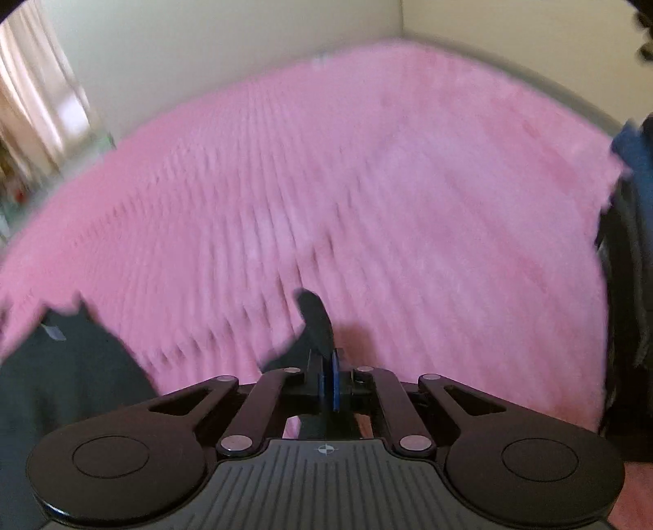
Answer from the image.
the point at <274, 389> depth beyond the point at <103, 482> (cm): 4.7
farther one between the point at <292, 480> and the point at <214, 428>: point at <214, 428>
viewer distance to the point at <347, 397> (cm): 9.0
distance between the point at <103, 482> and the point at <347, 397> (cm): 7.4
